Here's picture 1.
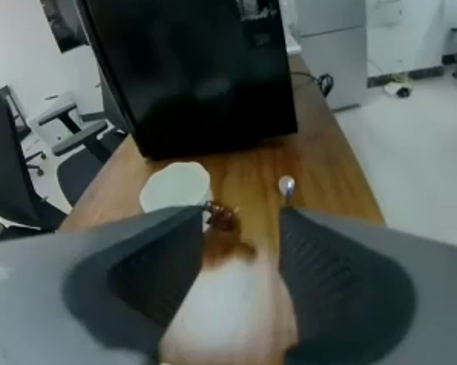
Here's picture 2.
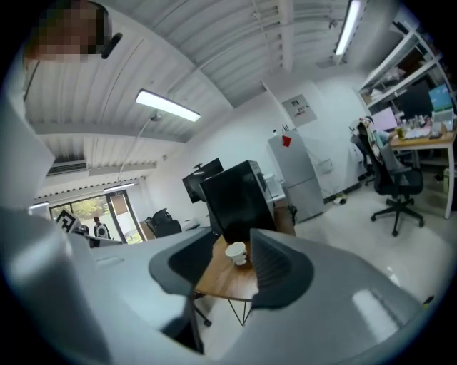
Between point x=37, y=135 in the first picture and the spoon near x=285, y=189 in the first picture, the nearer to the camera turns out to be the spoon near x=285, y=189 in the first picture.
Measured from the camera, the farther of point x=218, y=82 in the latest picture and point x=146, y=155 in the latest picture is point x=146, y=155 in the latest picture.
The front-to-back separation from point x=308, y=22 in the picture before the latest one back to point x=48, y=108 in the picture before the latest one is 1.16 m.
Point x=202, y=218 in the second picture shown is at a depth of 3.00 m.
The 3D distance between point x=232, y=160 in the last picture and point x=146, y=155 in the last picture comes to 2.81 m.
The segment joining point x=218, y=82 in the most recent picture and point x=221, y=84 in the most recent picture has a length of 0.08 m.
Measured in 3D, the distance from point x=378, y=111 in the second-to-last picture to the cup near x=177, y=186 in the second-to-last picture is 1.81 m.
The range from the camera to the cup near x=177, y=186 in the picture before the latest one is 0.38 m.
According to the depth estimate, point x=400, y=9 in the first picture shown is 1.25 m from the camera.
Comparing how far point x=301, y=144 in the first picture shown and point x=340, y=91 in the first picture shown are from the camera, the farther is point x=340, y=91 in the first picture shown.
